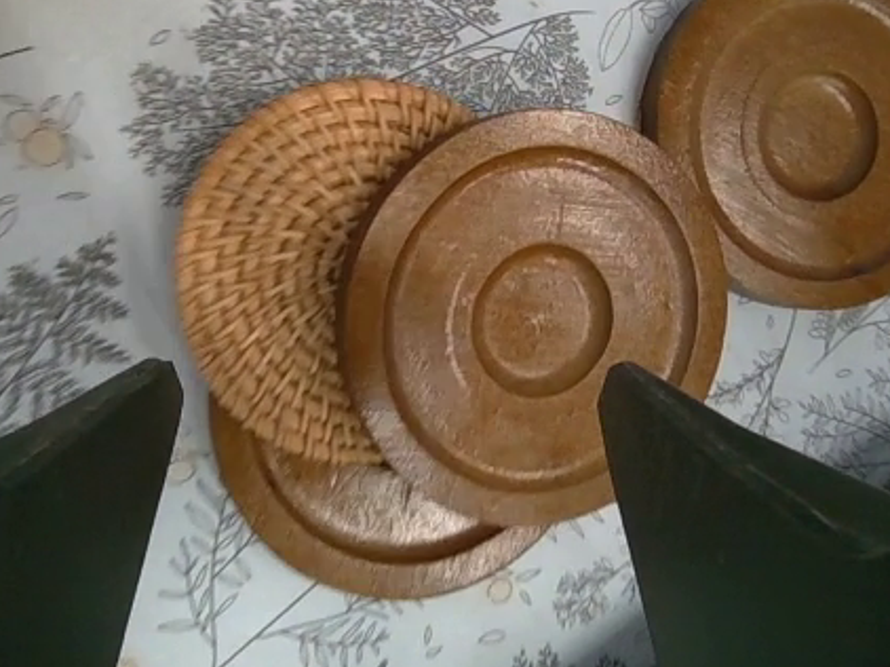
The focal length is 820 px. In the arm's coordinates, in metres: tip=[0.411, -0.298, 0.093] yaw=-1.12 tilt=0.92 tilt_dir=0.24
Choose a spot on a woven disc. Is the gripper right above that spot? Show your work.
Woven disc: pixel (281, 267)
Where the gripper would land: (331, 354)
Error right in the image: about -0.012 m
Error up in the image: about 0.021 m
Image right, in the arm's axes = (cos(yaw), sin(yaw)) = (cos(-1.12), sin(-1.12)) = (0.436, -0.900)
Image up, in the arm's axes = (-sin(yaw), cos(yaw)) = (0.900, 0.436)
Move = error right * image right + error up * image up = -0.012 * (0.436, -0.900) + 0.021 * (0.900, 0.436) = (0.014, 0.020) m
Goal = tip + move = (0.411, -0.298) + (0.014, 0.020) = (0.425, -0.278) m
Distance to move = sqrt(0.014^2 + 0.020^2) = 0.024 m
Lined up (within 0.02 m)? 0.024 >= 0.02, so no
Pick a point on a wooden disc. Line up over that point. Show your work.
Wooden disc: pixel (534, 315)
Where the gripper would land: (331, 354)
Error right in the image: about 0.054 m
Error up in the image: about 0.009 m
Image right, in the arm's axes = (cos(yaw), sin(yaw)) = (cos(-1.12), sin(-1.12)) = (0.436, -0.900)
Image up, in the arm's axes = (-sin(yaw), cos(yaw)) = (0.900, 0.436)
Move = error right * image right + error up * image up = 0.054 * (0.436, -0.900) + 0.009 * (0.900, 0.436) = (0.032, -0.045) m
Goal = tip + move = (0.411, -0.298) + (0.032, -0.045) = (0.443, -0.343) m
Distance to move = sqrt(0.032^2 + (-0.045)^2) = 0.055 m
Lined up already (within 0.02 m)? 0.055 >= 0.02, so no
